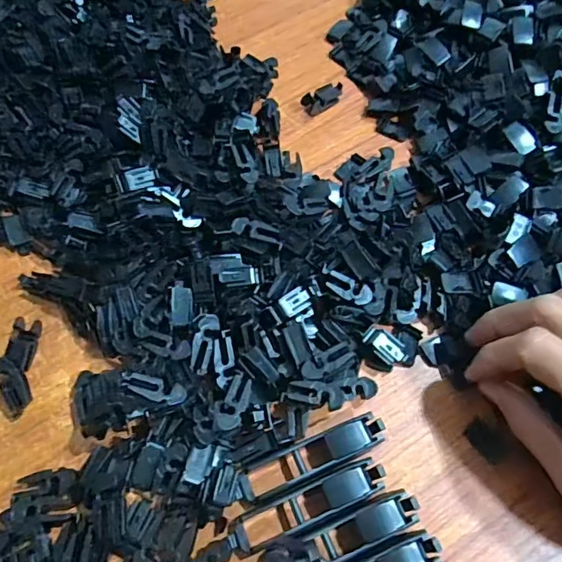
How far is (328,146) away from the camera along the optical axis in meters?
0.324

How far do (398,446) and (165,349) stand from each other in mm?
124

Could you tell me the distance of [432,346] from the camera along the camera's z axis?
26.6 cm

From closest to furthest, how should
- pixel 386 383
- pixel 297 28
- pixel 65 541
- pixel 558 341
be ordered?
pixel 558 341 → pixel 65 541 → pixel 386 383 → pixel 297 28

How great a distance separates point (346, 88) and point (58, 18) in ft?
0.639

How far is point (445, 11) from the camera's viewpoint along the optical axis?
329 millimetres

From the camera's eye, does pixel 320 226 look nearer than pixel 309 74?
Yes

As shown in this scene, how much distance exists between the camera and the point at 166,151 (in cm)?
28.6

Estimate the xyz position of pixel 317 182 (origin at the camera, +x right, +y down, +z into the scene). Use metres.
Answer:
(0.022, -0.060, 0.310)

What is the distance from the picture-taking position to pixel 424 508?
0.238m

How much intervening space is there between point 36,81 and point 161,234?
139 mm

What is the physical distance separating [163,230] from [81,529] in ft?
0.480

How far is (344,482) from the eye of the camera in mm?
228

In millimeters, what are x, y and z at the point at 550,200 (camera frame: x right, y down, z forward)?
(149, -45, 281)

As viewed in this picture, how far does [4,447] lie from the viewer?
25.2 centimetres

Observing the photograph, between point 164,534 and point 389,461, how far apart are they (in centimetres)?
10.9

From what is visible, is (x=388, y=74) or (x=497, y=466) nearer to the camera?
(x=497, y=466)

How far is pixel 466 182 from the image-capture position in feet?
0.939

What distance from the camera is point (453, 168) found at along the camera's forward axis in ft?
0.956

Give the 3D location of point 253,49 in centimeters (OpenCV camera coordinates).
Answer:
(-2.0, -16.4, 35.9)

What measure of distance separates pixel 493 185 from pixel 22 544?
29.9cm

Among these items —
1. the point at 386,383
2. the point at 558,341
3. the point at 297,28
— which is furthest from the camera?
the point at 297,28

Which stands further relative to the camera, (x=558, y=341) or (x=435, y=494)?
(x=435, y=494)
